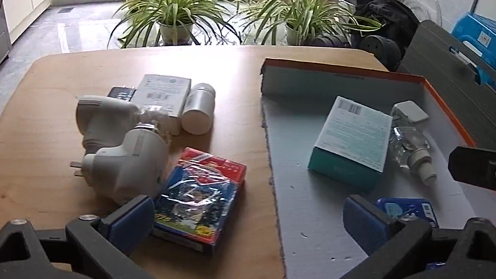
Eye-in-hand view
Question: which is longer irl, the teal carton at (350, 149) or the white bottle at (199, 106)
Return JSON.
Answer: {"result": "teal carton"}

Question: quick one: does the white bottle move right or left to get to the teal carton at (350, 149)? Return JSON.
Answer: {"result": "right"}

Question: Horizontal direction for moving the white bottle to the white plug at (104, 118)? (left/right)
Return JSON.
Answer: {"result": "left"}

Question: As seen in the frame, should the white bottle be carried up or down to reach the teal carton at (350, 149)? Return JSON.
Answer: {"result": "down"}

